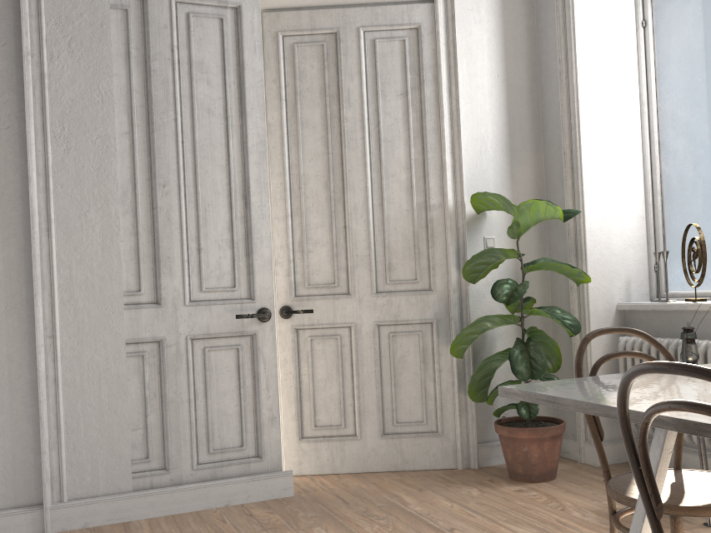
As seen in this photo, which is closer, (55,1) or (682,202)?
(55,1)

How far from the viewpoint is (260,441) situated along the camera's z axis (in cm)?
396

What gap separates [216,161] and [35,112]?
90 cm

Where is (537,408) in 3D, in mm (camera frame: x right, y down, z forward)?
(975, 763, 3943)

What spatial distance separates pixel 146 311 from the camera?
3.77 meters

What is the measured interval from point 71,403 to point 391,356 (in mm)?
1807

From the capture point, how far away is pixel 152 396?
12.4ft

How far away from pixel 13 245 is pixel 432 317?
2.30m

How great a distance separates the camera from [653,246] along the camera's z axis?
4.49m

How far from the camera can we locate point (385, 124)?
4.48 m

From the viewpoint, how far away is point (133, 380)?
3.75 meters

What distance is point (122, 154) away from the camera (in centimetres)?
379

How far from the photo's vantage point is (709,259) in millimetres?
4142

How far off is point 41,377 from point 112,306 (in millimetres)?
472

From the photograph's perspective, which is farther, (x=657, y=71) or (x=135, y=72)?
(x=657, y=71)

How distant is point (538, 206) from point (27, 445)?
9.34 ft

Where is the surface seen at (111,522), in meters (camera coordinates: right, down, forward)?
(-1.20, 1.26, 3.61)

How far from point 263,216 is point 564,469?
2250 millimetres

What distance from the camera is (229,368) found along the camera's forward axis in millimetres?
3937

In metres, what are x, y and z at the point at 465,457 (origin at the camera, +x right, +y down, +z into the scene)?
(0.66, 1.14, 4.38)

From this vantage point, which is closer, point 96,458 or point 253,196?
point 96,458

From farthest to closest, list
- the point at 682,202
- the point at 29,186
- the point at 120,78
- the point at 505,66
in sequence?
the point at 505,66 > the point at 682,202 > the point at 120,78 > the point at 29,186

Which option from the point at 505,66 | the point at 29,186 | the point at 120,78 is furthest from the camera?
the point at 505,66
